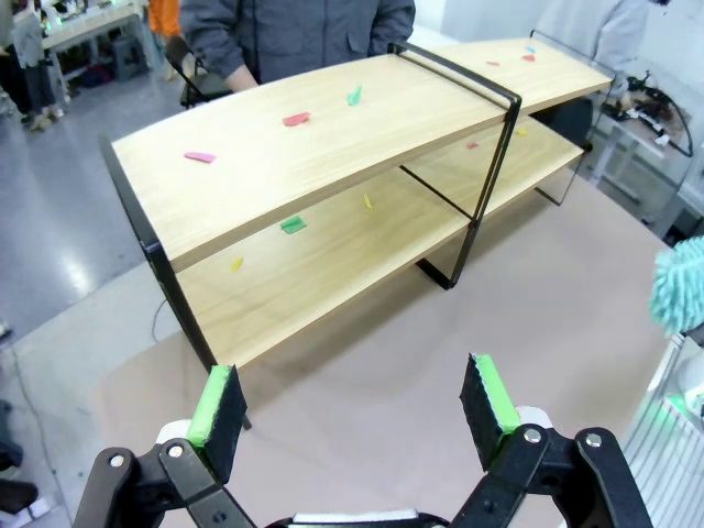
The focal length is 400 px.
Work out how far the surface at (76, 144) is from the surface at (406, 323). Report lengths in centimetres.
approx. 292.2 cm
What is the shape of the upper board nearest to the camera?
It is a long, flat rectangle.
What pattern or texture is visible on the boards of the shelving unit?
The boards have a light wood-grain pattern.
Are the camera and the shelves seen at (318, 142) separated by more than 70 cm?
nope
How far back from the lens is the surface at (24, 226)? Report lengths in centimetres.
approx. 182.1 cm
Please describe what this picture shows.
A two-armed gripper faces a table on which a low wooden shelving unit with a black frame stands, scattered with small colourful scraps, while people stand behind it in a workshop-like room.
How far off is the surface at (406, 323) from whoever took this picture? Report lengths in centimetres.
approx. 62.9 cm
